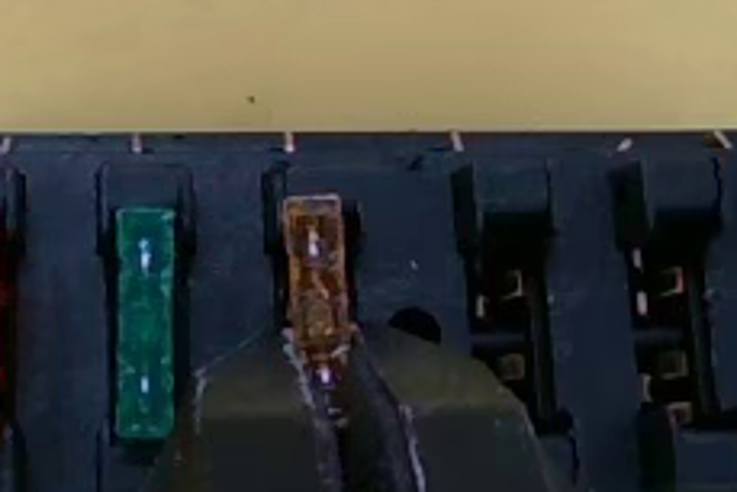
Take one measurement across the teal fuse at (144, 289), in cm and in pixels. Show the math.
Physical size: about 2.0 cm
Edges: (144, 210), (144, 438)
Apparent size = 438 - 210 = 228 px
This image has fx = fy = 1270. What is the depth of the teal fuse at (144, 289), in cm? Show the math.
Depth = focal length * physical size / apparent size = 1270 * 2.0 / 228 = 11.1 cm
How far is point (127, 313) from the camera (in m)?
0.112
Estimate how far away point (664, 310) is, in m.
0.120
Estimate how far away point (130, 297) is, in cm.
11.3
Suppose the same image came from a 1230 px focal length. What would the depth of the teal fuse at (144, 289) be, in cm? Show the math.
Depth = focal length * physical size / apparent size = 1230 * 2.0 / 228 = 10.8 cm
